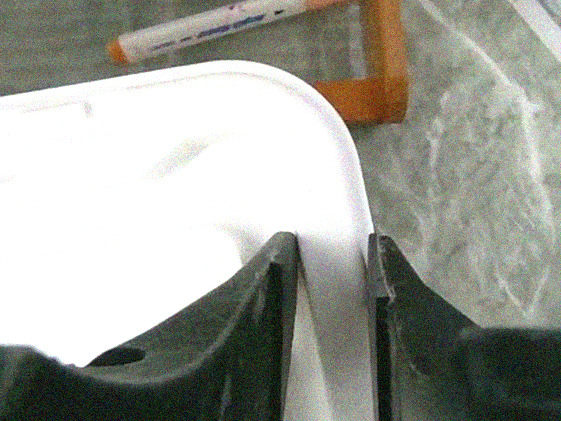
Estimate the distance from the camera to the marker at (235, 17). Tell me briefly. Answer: The marker at (235, 17) is at a depth of 27.9 cm.
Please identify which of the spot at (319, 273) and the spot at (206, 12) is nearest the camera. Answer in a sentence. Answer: Of the spot at (319, 273) and the spot at (206, 12), the lower depth value goes to the spot at (319, 273).
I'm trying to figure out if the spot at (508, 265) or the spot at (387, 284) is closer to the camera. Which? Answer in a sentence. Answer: Of the spot at (508, 265) and the spot at (387, 284), the one in front from the camera's view is the spot at (387, 284).
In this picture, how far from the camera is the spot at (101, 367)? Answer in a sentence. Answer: The spot at (101, 367) appears at a camera distance of 7.6 cm.
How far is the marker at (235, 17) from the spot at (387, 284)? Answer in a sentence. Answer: From the marker at (235, 17) to the spot at (387, 284) it is 20.5 cm.
